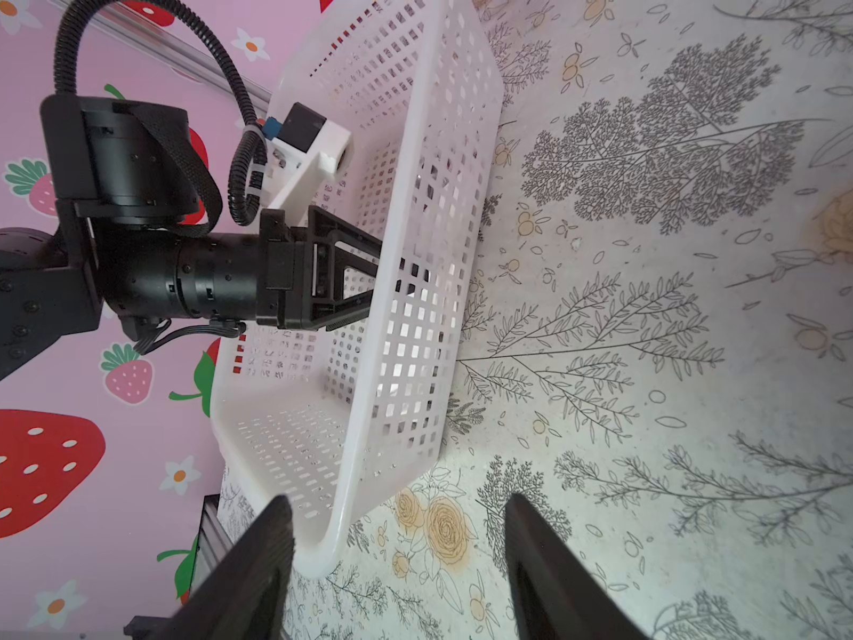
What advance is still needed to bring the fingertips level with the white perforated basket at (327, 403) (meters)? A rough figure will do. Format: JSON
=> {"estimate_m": 0.23}
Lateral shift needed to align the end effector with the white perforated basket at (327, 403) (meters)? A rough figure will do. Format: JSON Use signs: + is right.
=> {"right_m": -0.07}
